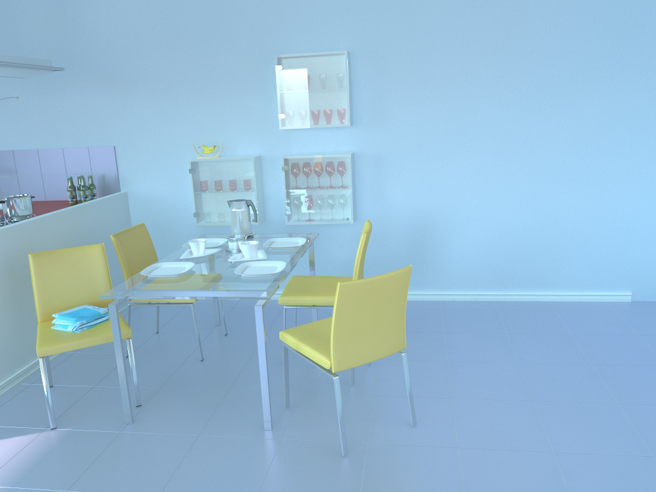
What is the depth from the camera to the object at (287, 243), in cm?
309.1
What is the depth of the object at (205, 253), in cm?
294.6
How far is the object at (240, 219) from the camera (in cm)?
332.2
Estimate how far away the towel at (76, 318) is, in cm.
266.4
